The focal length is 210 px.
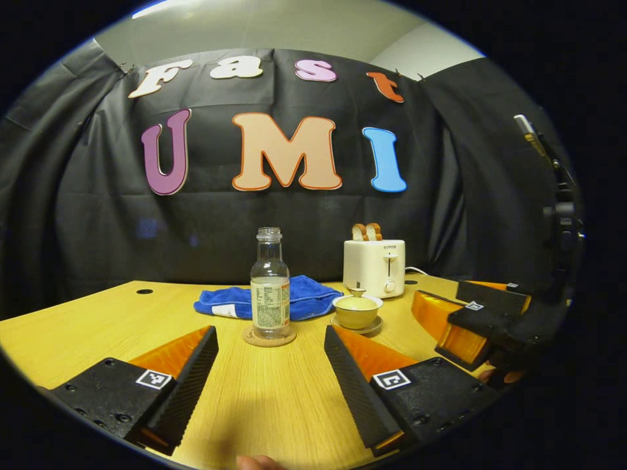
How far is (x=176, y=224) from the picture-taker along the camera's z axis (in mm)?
564

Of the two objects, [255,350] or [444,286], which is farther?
[444,286]

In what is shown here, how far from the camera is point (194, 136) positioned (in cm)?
53.6

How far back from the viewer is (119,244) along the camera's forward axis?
0.50 meters

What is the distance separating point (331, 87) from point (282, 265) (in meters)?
0.84

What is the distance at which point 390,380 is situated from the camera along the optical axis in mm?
67

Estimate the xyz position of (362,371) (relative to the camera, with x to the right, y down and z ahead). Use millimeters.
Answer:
(31, 80, 87)

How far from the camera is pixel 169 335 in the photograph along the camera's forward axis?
24.8 cm

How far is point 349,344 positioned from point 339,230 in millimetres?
567

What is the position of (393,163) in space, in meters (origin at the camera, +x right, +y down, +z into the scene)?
(0.305, -0.293, 0.691)

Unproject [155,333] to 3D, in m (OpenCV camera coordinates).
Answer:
(-0.258, 0.195, 0.241)

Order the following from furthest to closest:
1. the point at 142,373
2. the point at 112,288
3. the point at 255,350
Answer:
the point at 112,288, the point at 255,350, the point at 142,373

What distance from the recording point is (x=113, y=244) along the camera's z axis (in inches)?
19.26

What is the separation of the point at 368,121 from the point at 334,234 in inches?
20.23

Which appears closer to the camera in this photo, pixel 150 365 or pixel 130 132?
pixel 150 365

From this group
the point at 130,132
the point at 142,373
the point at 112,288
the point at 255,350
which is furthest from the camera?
the point at 130,132

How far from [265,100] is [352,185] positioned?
1.547ft

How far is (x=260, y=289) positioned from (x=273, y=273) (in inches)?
1.39

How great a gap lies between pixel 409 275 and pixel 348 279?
29.3 cm

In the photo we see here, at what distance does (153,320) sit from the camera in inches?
11.22

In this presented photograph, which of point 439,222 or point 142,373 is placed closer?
point 142,373

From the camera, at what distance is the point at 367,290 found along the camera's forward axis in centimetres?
47.2

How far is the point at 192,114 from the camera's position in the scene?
1.737ft
